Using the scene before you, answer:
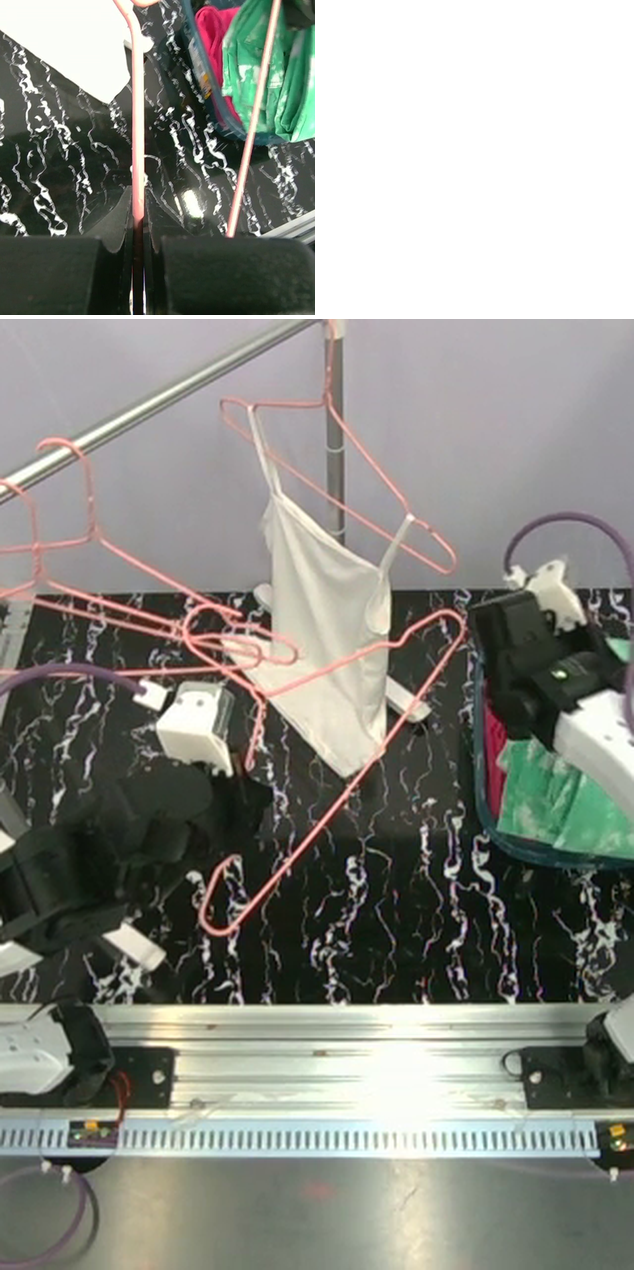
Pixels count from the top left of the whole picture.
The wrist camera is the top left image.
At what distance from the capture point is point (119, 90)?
491 millimetres

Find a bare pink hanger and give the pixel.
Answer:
[137,131]

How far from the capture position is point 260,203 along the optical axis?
52.1 centimetres

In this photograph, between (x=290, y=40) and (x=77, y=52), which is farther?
(x=77, y=52)

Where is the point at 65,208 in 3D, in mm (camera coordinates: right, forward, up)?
(-148, 401, -81)

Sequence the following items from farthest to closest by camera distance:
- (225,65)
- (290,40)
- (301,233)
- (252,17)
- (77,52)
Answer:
(301,233) > (77,52) > (225,65) > (252,17) > (290,40)

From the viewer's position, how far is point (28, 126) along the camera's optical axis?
419mm

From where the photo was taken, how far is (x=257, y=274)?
0.104 ft

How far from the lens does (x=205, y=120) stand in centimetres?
53.7

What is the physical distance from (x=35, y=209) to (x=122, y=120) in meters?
0.214

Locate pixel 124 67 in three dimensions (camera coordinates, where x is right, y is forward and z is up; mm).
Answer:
(-65, 499, 177)

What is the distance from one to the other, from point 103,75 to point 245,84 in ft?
0.838

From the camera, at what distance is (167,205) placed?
4.30 inches

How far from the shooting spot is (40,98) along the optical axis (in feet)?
1.444

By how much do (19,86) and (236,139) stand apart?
0.423 m

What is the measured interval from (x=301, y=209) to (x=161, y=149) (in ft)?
1.073

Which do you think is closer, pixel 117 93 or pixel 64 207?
pixel 64 207

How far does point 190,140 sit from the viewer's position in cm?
51.1

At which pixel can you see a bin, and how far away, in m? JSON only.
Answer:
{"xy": [205, 78], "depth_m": 0.491}
